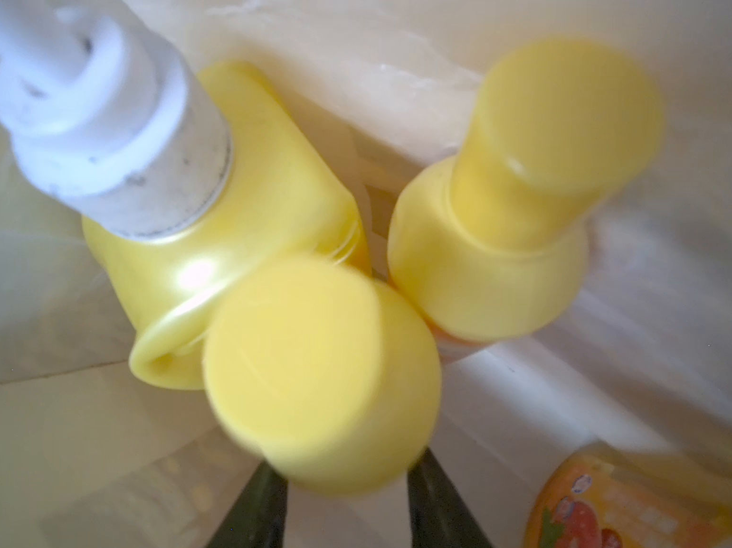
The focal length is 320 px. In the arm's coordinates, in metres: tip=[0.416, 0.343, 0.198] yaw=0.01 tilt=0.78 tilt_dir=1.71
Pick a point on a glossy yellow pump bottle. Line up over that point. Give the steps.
Glossy yellow pump bottle: at (283, 208)
Spot straight below the gripper: (348, 464)
Error right in the image ≈ -0.011 m
Error up in the image ≈ 0.059 m
Image right, in the arm's axes = (cos(yaw), sin(yaw)) = (cos(0.01), sin(0.01)) = (1.000, 0.010)
Image up, in the arm's axes = (-sin(yaw), cos(yaw)) = (-0.010, 1.000)
Move = error right × image right + error up × image up = -0.011 × (1.000, 0.010) + 0.059 × (-0.010, 1.000) = (-0.012, 0.059) m
Target = tip + move = (0.416, 0.343) + (-0.012, 0.059) = (0.404, 0.402) m
Distance to move = √((-0.012)² + 0.059²) = 0.060 m
Lined up already (within 0.02 m)? 0.060 ≥ 0.02, so no
